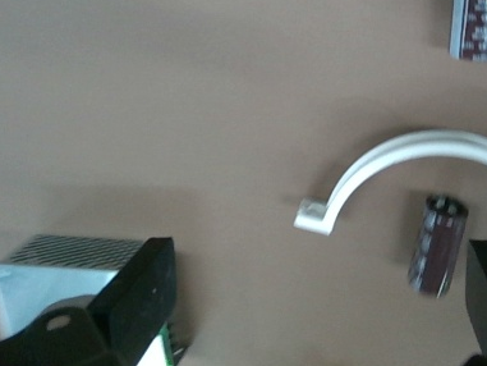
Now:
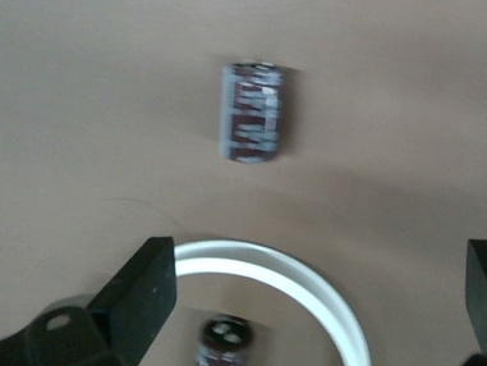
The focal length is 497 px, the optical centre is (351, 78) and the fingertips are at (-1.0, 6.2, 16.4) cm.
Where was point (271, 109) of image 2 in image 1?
out of view
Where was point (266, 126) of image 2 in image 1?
out of view
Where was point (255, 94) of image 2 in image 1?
[485, 2]
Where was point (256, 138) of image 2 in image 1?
[485, 40]
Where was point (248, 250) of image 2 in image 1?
[461, 138]
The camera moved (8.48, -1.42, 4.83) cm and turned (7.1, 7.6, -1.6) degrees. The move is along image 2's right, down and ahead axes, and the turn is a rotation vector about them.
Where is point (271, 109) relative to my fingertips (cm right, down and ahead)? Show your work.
In image 1: out of view, so can't triangulate
Estimated depth ≈ 24.0 cm
Right of the camera = (x - centre x) × depth / focal length = (271 - 351) × 24.0 / 497 = -3.9 cm
Down from the camera = (y - centre y) × depth / focal length = (109 - 78) × 24.0 / 497 = 1.5 cm
From the fingertips = (right, down, depth) - fingertips = (-3.9, 1.5, 24.0) - (-1.0, 6.2, 16.4) = (-2.9, -4.7, 7.6) cm
Would the fingertips close on that exact spot? no
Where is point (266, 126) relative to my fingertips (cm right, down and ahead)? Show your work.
In image 1: out of view, so can't triangulate
Estimated depth ≈ 24.1 cm
Right of the camera = (x - centre x) × depth / focal length = (266 - 351) × 24.1 / 497 = -4.1 cm
Down from the camera = (y - centre y) × depth / focal length = (126 - 78) × 24.1 / 497 = 2.3 cm
From the fingertips = (right, down, depth) - fingertips = (-4.1, 2.3, 24.1) - (-1.0, 6.2, 16.4) = (-3.1, -3.9, 7.7) cm
Would the fingertips close on that exact spot? no
